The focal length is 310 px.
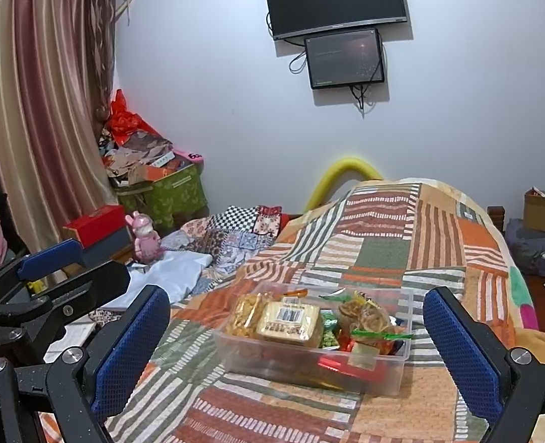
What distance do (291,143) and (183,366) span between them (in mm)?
1535

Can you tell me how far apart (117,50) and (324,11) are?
66.26 inches

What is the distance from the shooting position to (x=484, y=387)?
0.06m

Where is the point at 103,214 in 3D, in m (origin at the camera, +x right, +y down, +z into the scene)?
(-0.740, -0.023, 1.218)

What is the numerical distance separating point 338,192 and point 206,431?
1.60 metres

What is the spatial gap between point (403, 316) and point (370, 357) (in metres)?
0.17

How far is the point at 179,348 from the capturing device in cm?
48.1

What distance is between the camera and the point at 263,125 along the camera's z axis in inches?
71.44

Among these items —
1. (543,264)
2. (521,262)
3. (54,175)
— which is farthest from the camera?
(54,175)

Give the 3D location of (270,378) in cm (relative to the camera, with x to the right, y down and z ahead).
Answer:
(-0.5, 22.0, 39.7)

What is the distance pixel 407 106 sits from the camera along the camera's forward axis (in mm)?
1451

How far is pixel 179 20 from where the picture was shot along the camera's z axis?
171.3 cm

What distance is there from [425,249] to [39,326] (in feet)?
2.19

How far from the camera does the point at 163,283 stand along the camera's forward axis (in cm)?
95.6

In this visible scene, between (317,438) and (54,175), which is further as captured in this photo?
(54,175)

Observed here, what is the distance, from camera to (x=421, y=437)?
25.3 cm

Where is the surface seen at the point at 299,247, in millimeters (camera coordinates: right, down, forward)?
(66, 65, 779)

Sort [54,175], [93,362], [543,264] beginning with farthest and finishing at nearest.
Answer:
[54,175] → [543,264] → [93,362]

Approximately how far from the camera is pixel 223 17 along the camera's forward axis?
1.61 m

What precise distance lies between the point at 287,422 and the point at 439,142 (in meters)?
1.58

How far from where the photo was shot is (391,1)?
3.889 feet

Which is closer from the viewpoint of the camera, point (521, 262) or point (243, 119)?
point (521, 262)

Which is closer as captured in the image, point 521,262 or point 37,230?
point 521,262
